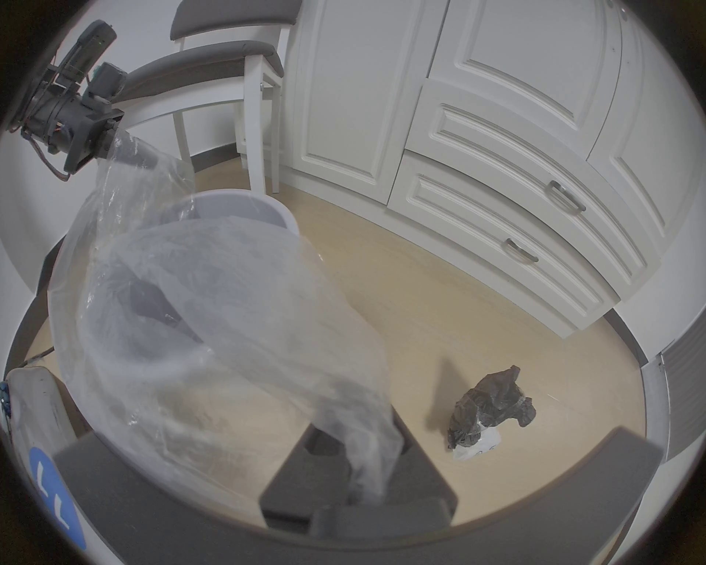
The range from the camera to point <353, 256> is 20 in.
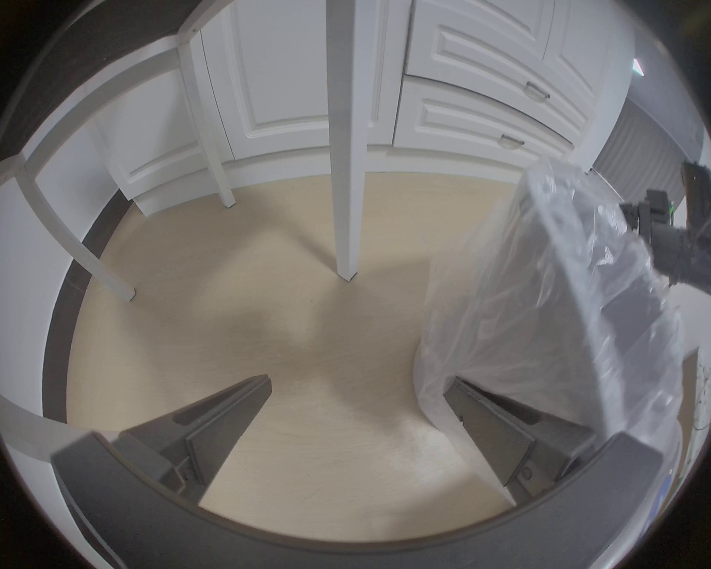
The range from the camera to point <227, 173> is 16 in.
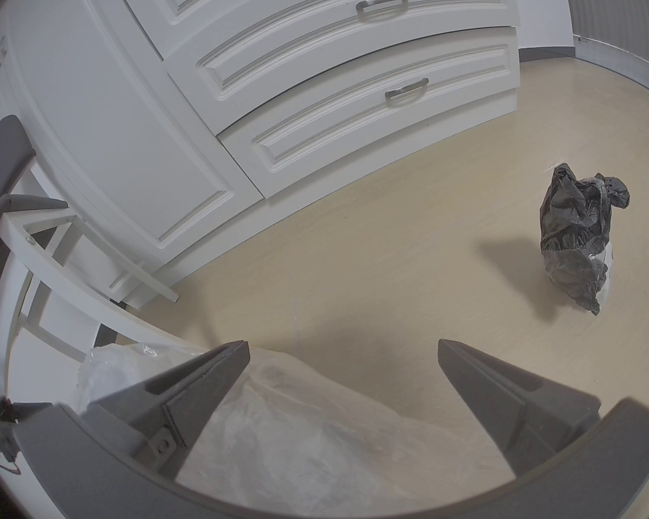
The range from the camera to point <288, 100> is 13 in.
